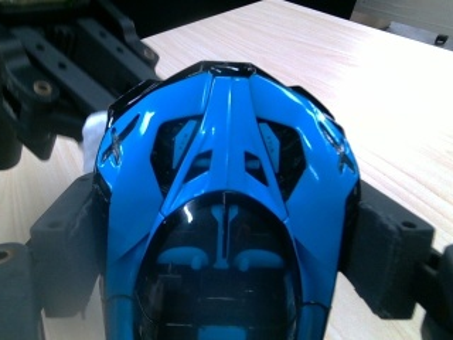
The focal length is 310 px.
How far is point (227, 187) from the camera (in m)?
0.067
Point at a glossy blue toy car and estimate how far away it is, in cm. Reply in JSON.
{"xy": [227, 173], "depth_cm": 6.7}
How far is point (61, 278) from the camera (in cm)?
6.5
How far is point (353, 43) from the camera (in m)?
0.416
